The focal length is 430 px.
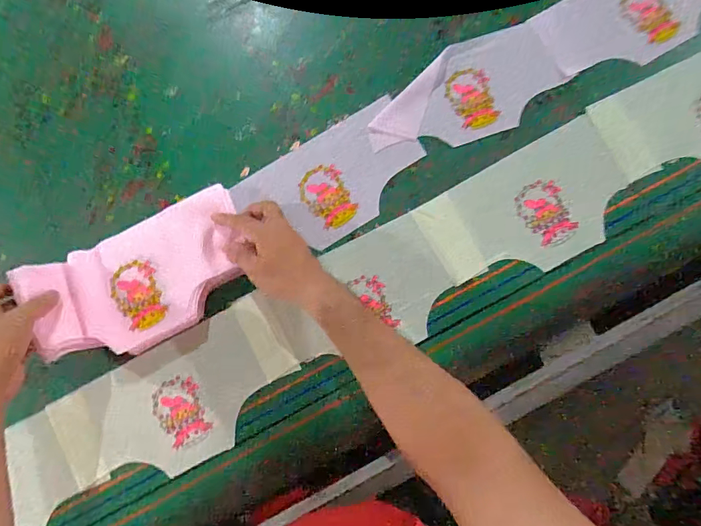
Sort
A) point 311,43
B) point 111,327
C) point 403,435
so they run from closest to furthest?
point 403,435
point 111,327
point 311,43

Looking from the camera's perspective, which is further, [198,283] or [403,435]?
[198,283]

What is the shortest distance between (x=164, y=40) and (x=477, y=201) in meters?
0.48

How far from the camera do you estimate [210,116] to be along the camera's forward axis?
58.4 cm

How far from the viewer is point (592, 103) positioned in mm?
561

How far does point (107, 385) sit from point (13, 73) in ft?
1.50

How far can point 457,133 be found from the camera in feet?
1.85

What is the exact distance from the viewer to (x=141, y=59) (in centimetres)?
59.7

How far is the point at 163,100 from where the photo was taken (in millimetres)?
591

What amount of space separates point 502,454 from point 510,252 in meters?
0.26

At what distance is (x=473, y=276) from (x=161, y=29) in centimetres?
54.3

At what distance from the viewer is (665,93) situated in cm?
54.9

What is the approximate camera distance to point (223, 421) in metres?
0.53

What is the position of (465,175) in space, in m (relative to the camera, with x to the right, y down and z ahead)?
(0.149, -0.112, 0.557)

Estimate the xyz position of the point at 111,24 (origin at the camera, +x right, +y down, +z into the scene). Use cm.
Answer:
(-33.7, -33.6, 60.9)

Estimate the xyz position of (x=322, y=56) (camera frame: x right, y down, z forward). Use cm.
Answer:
(-3.8, -28.2, 59.1)

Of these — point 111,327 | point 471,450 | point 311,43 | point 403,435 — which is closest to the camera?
point 471,450

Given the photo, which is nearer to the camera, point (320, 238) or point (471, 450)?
point (471, 450)

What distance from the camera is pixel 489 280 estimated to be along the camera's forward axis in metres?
0.54

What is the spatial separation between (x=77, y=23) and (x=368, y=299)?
1.847 ft

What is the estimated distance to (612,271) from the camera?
21.82 inches

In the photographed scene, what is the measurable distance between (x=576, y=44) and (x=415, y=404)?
0.51 m
